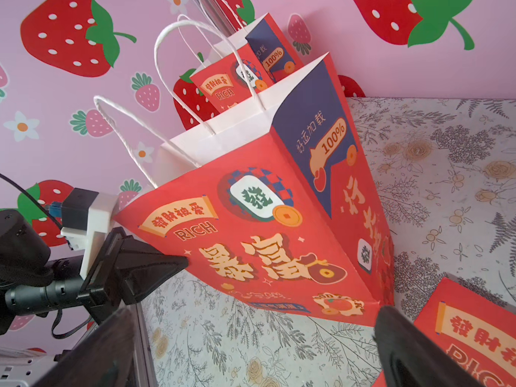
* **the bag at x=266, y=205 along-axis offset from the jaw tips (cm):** 10.3
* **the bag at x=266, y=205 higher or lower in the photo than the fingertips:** higher
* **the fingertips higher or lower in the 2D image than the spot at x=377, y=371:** higher
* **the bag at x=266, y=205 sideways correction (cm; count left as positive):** -0.9
